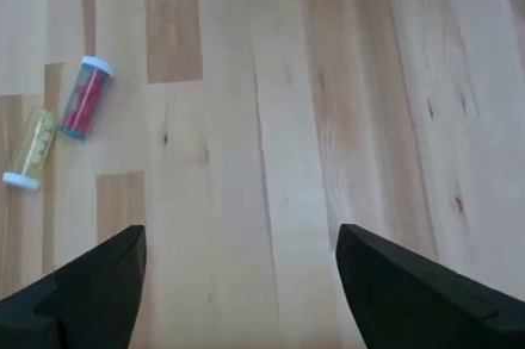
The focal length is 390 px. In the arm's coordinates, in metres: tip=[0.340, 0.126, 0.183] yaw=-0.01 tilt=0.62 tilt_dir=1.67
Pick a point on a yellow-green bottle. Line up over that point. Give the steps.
Yellow-green bottle: at (32, 149)
Spot straight below the gripper: (243, 265)
Offset right in the picture ≈ -0.162 m
Offset up in the picture ≈ 0.088 m
Picture right, in the arm's axes = (cos(yaw), sin(yaw)) = (cos(-0.01), sin(-0.01)) = (1.000, -0.010)
Picture up, in the arm's axes = (-sin(yaw), cos(yaw)) = (0.010, 1.000)
Move = offset right × picture right + offset up × picture up = -0.162 × (1.000, -0.010) + 0.088 × (0.010, 1.000) = (-0.161, 0.090) m
Target = tip + move = (0.340, 0.126) + (-0.161, 0.090) = (0.179, 0.216) m
Length of the move = √((-0.161)² + 0.090²) = 0.184 m
Lined up before moving (within 0.02 m)? 0.184 ≥ 0.02, so no
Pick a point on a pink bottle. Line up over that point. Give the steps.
Pink bottle: at (85, 95)
Spot straight below the gripper: (243, 265)
Offset right in the picture ≈ -0.120 m
Offset up in the picture ≈ 0.130 m
Picture right, in the arm's axes = (cos(yaw), sin(yaw)) = (cos(-0.01), sin(-0.01)) = (1.000, -0.010)
Picture up, in the arm's axes = (-sin(yaw), cos(yaw)) = (0.010, 1.000)
Move = offset right × picture right + offset up × picture up = -0.120 × (1.000, -0.010) + 0.130 × (0.010, 1.000) = (-0.119, 0.131) m
Target = tip + move = (0.340, 0.126) + (-0.119, 0.131) = (0.221, 0.257) m
Length of the move = √((-0.119)² + 0.131²) = 0.177 m
Lined up before moving (within 0.02 m)? 0.177 ≥ 0.02, so no
